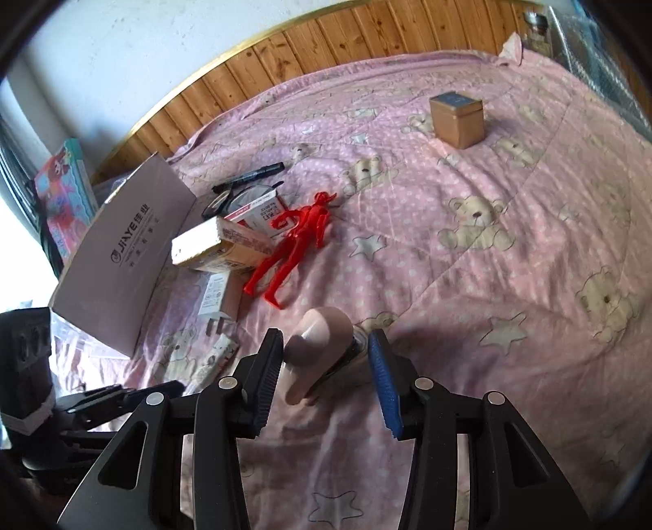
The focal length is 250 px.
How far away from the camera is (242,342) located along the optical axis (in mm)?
181

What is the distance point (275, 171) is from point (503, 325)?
31.3 cm

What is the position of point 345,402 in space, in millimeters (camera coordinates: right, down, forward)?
(13, 73, 125)

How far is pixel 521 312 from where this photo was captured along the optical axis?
0.111 meters

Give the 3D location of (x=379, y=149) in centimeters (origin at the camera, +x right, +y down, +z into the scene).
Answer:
(6.6, -14.0, 26.2)

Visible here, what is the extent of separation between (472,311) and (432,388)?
0.075 meters

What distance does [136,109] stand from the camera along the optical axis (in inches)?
21.81

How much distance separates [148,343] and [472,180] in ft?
1.216

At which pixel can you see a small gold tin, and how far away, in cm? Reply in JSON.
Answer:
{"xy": [459, 118], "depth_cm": 18.9}

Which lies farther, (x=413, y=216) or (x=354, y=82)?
(x=354, y=82)

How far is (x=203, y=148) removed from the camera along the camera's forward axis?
0.593 meters

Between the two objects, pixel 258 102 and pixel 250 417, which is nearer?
pixel 250 417

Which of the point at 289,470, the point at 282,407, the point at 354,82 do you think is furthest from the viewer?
the point at 354,82

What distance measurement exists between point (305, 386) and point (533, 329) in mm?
133

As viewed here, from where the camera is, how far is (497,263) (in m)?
0.136

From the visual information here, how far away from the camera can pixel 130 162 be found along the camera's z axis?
2.407ft

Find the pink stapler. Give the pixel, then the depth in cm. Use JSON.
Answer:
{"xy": [318, 338], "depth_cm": 11.7}

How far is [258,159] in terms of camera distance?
0.379 meters

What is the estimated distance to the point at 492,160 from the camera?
187mm
